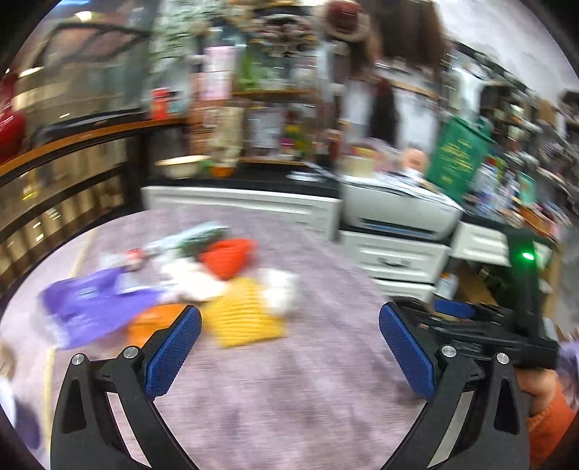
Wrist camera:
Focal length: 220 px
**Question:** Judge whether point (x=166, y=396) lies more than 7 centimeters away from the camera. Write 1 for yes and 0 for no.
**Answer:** 1

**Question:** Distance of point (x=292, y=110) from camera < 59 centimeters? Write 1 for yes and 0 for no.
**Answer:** 0

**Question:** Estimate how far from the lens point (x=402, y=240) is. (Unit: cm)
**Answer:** 70.3 centimeters

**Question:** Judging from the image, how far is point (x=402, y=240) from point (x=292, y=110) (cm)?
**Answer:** 69.6 centimeters

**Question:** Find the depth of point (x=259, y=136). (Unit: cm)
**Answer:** 83.9 centimeters

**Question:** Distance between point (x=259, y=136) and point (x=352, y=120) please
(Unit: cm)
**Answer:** 43.3 centimeters

